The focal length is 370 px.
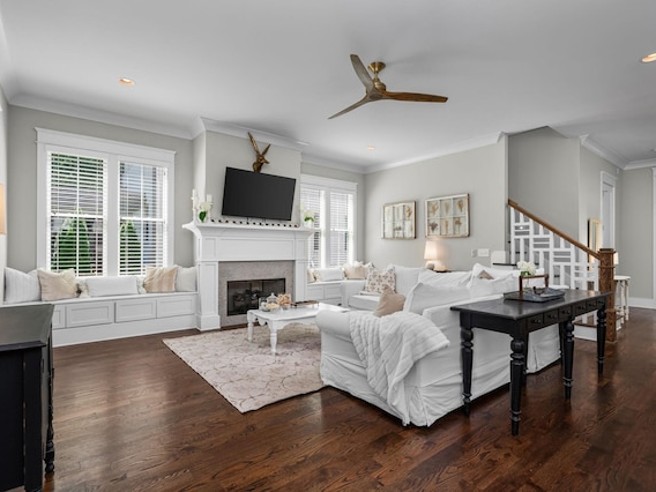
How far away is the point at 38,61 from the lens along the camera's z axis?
140 inches

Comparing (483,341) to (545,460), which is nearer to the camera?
(545,460)

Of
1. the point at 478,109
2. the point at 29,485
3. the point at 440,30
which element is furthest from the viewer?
the point at 478,109

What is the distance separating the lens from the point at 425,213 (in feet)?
22.8

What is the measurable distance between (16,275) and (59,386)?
6.10 feet

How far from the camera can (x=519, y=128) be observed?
5.57m

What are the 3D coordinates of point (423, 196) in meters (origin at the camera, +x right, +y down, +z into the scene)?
(1.80, -0.93, 7.03)

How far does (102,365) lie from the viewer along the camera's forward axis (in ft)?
11.9

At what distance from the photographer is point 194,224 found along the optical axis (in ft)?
16.9

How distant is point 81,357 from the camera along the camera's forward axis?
152 inches

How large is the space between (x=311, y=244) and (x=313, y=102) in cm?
330

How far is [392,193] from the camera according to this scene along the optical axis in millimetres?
7646

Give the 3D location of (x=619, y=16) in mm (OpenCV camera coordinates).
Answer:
(2267, -1788, 2956)

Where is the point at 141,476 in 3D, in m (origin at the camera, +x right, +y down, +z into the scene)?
(-0.99, 1.22, 1.90)

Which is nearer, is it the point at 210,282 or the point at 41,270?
the point at 41,270

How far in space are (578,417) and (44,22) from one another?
5149 mm

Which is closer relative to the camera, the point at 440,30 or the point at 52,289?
the point at 440,30

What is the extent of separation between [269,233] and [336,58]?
3.07 m

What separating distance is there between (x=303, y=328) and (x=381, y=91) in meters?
3.31

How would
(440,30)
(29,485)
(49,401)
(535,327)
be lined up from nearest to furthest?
1. (29,485)
2. (49,401)
3. (535,327)
4. (440,30)

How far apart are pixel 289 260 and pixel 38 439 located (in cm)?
492

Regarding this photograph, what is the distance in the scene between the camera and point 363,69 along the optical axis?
3169mm

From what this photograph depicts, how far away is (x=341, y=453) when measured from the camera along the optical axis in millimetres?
2160
